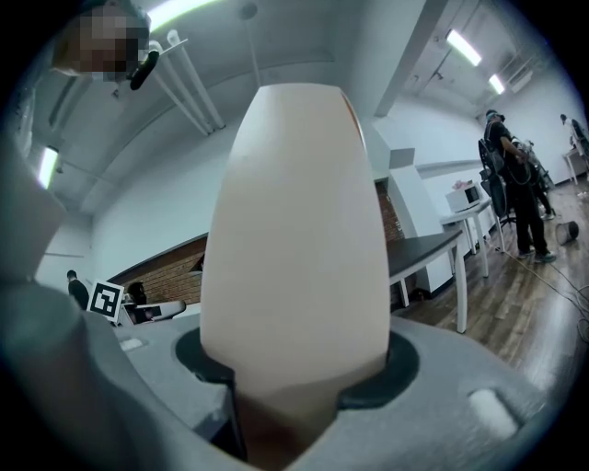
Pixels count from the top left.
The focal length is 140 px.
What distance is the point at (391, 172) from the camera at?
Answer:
Looks like 49.6 in.
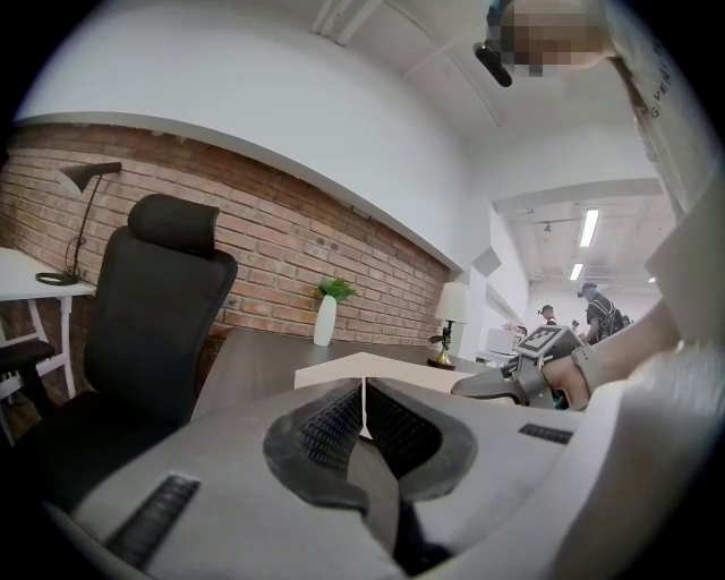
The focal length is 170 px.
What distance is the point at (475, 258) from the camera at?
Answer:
Looks like 49.7 in.
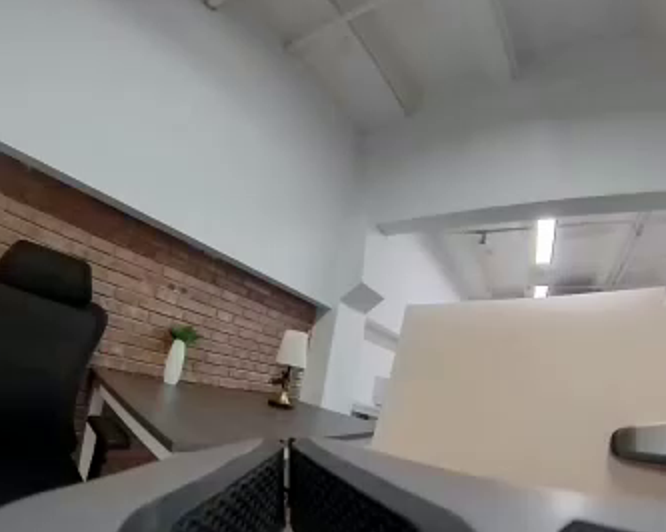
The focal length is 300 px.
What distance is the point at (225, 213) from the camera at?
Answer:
Looks like 58.9 in.
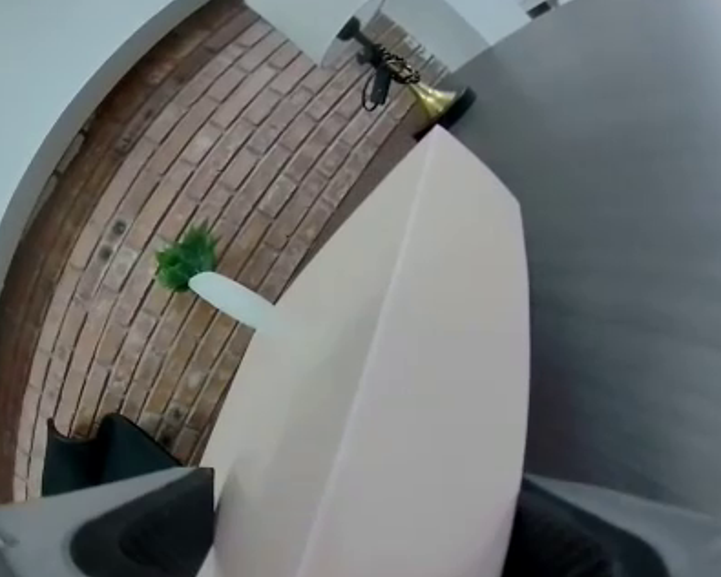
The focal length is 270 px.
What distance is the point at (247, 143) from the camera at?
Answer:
Looks like 26.6 in.
